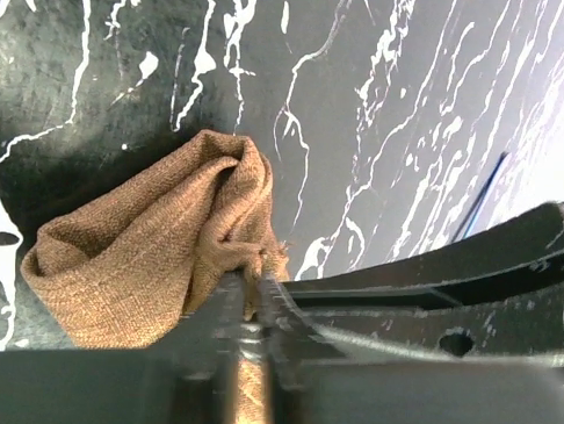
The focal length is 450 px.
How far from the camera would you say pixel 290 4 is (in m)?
0.168

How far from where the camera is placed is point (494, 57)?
318 mm

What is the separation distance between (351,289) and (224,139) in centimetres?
6.7

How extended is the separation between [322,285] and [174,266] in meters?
0.051

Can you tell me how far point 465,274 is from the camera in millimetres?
148

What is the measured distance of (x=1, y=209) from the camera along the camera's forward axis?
12.0 centimetres

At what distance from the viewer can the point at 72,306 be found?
4.93 inches

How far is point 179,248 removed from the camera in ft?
0.460

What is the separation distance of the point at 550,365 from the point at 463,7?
21.3 centimetres

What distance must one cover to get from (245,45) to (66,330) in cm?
11.1

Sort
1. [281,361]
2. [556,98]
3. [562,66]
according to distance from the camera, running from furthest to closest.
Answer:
[556,98] → [562,66] → [281,361]

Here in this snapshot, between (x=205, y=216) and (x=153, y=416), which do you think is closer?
(x=153, y=416)

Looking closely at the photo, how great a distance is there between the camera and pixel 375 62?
220 millimetres

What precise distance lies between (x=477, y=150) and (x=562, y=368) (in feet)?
0.865

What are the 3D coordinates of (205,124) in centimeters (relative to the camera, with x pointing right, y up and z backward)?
(-2.7, 3.1, -16.1)

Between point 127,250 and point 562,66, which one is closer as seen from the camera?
point 127,250

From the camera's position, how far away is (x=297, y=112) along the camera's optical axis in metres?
0.193

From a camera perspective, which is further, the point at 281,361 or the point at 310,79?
the point at 310,79

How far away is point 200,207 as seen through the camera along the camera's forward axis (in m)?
0.144

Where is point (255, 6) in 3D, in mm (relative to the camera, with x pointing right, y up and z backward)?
(-9, 71, -157)

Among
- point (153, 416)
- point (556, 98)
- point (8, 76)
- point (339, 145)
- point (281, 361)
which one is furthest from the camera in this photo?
point (556, 98)

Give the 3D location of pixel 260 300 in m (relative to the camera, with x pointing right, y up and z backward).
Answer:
(-0.005, -0.022, -0.112)

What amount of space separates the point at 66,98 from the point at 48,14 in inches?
0.84
